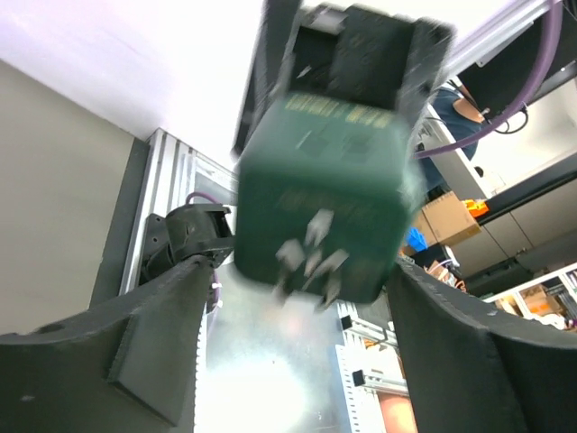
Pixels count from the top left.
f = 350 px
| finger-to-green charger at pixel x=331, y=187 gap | 54 mm |
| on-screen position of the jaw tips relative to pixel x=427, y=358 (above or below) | above |
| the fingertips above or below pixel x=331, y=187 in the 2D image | below |
